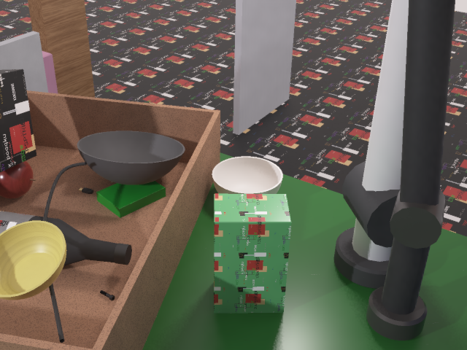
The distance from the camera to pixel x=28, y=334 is 797 millimeters.
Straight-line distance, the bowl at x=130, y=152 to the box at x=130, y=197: 133 millimeters.
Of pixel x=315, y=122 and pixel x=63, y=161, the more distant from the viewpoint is pixel x=315, y=122.
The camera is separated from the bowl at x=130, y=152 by 1145 millimeters.
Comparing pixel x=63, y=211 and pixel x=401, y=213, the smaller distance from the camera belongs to pixel x=401, y=213.
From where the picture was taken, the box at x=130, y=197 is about 1042 millimeters away.
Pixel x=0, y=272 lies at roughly 771 millimeters from the camera.
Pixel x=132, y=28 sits 4326 millimeters from the camera.
